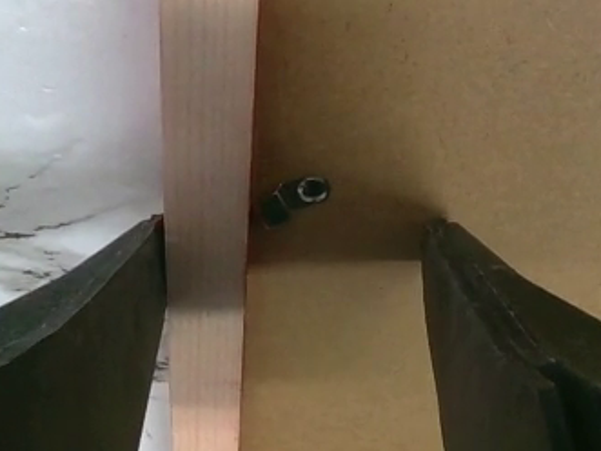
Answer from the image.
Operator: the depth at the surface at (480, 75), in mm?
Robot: 132 mm
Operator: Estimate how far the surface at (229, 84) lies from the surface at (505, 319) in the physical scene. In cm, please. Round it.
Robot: 6 cm
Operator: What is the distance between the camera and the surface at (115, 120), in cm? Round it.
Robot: 15 cm
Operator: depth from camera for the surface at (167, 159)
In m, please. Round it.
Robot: 0.13 m
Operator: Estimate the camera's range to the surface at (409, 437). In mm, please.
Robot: 191 mm
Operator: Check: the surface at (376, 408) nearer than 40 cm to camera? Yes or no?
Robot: yes
